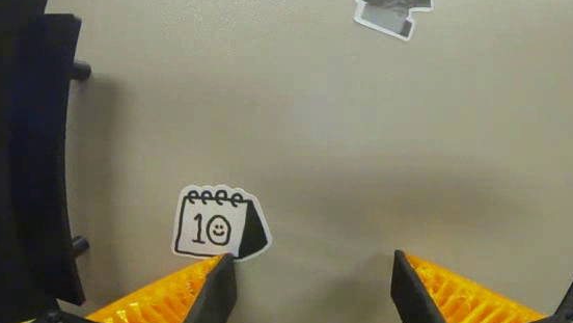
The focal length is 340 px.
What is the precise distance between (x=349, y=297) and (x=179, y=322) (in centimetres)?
10.3

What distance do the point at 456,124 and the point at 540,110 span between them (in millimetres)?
62

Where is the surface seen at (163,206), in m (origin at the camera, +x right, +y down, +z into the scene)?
(-0.062, 0.027, 0.160)

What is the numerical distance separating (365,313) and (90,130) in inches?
7.41

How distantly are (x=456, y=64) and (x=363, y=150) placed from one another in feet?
0.228

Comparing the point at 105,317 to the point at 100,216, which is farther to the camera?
the point at 100,216

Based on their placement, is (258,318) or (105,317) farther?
(258,318)

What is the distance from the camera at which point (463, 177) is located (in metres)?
0.156

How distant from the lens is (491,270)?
0.542 feet

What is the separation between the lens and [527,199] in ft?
0.520

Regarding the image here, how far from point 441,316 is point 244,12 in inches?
6.51

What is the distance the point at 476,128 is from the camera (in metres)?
0.151

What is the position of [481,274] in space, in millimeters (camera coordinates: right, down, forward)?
(114, 82, 165)

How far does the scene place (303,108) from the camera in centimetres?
15.1

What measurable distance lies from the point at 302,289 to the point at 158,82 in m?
0.141

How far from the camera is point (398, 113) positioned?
15.1cm

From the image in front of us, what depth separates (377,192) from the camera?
0.516 feet

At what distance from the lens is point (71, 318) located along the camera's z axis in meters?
0.076

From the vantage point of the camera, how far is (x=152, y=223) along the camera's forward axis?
162 millimetres

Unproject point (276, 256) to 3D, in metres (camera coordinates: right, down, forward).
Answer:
(-0.006, 0.055, 0.163)
